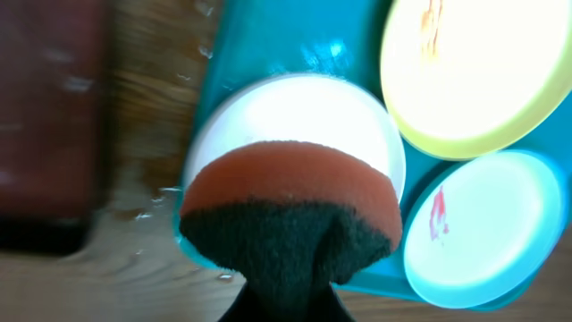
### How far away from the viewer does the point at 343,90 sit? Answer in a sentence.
In this image, the depth of the point at 343,90 is roughly 0.221 m.

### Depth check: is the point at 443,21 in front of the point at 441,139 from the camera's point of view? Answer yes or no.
Yes

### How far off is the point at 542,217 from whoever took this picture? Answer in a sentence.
The point at 542,217 appears at a camera distance of 0.328 m.

